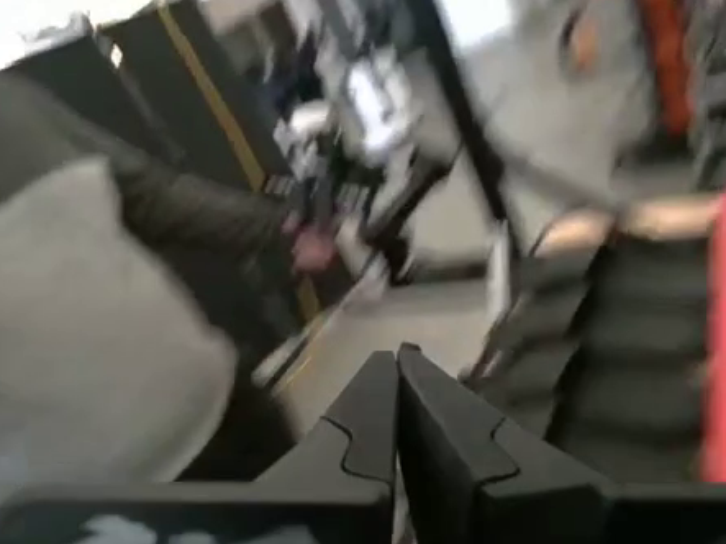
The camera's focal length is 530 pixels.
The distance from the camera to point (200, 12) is 238 cm.
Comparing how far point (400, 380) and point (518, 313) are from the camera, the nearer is point (400, 380).
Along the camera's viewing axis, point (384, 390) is 8 cm out.
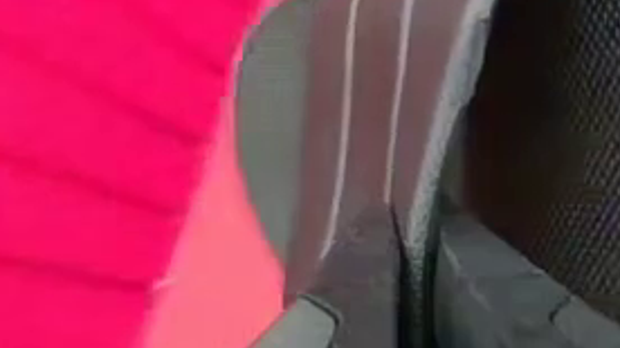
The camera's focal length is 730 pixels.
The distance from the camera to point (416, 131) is 10 cm.
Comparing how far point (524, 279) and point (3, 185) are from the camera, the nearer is point (524, 279).
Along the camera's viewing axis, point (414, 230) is 9 cm out.
